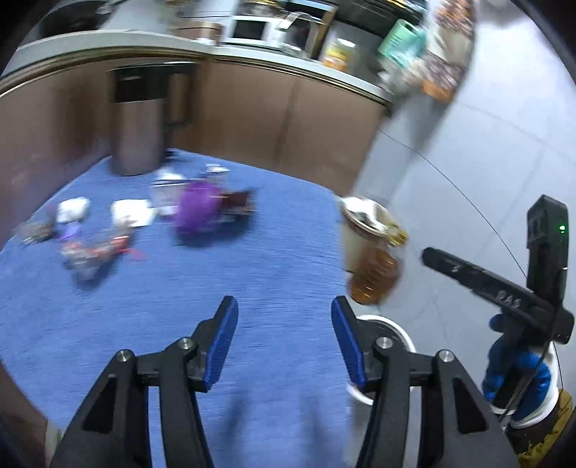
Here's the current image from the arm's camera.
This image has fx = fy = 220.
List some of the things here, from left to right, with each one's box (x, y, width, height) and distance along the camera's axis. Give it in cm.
1. stainless steel thermal jug: [110, 62, 86, 114]; 32.6 cm
2. white tissue: [111, 199, 45, 29]; 29.1 cm
3. white tissue: [156, 167, 30, 13]; 35.7 cm
4. purple object: [174, 181, 48, 53]; 26.6 cm
5. brown plastic bottle: [351, 231, 56, 74]; 76.5 cm

